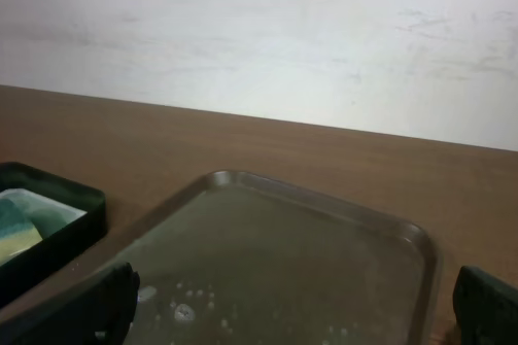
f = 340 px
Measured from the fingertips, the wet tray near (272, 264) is twenty-five centimetres away.
